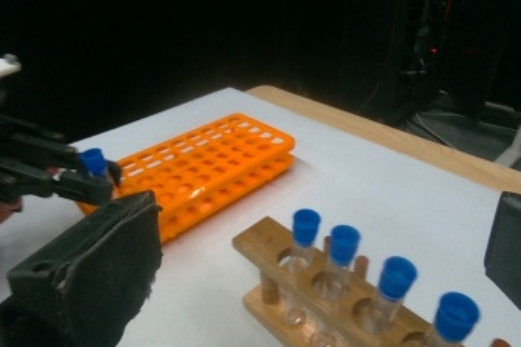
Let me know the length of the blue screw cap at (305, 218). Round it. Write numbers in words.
Two centimetres.

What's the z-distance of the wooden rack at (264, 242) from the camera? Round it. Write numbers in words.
Twenty-three centimetres.

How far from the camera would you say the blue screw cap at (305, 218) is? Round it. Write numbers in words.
Twenty centimetres.

